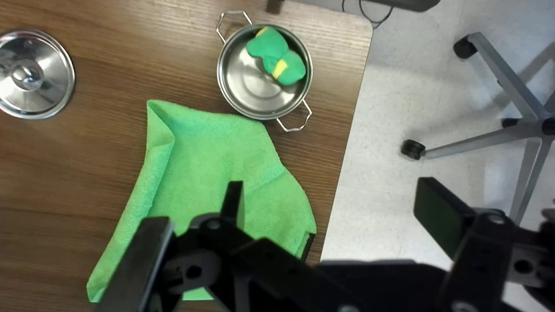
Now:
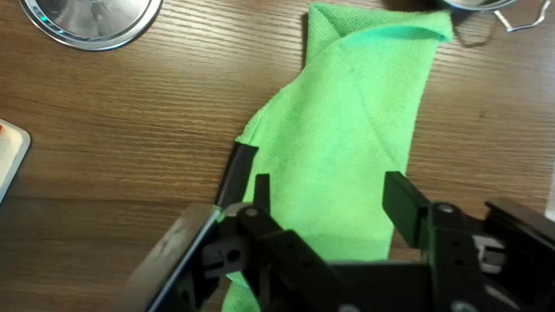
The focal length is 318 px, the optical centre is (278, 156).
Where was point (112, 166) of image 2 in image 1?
[39, 191]
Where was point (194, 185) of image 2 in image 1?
[92, 207]
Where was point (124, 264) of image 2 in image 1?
[45, 253]
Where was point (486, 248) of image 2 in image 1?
on the gripper
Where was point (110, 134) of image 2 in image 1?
[39, 171]
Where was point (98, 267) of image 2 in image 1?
[29, 253]
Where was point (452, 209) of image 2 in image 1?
on the gripper
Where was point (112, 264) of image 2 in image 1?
[37, 252]
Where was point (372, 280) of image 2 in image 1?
on the gripper
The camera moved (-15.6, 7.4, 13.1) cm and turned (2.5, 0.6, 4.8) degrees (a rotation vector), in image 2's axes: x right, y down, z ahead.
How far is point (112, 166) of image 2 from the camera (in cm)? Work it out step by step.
Match in image 1: (39, 191)
Lens distortion: small
With the camera's turn undone = (39, 191) rotated by (-2.5, -0.6, -4.8) degrees = (36, 226)
Shift in x = 36 - 112 = -76 px
Pixels from centre = 36 - 278 = -242 px
Depth = (focal length * move right - pixels from centre * move ahead) / shift = (318 * (-15.6) - (-242) * 13.1) / (-76) = (-4960.8 - (-3170.2)) / (-76) = -1790.6 / (-76) = 23.6 cm
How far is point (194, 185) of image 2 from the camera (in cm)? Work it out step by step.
Match in image 1: (92, 207)
Lens distortion: small
With the camera's turn undone = (92, 207) rotated by (-2.5, -0.6, -4.8) degrees = (91, 238)
Shift in x = 91 - 194 = -103 px
Pixels from centre = 91 - 278 = -187 px
Depth = (focal length * move right - pixels from centre * move ahead) / shift = (318 * (-15.6) - (-187) * 13.1) / (-103) = (-4960.8 - (-2449.7)) / (-103) = -2511.1 / (-103) = 24.4 cm
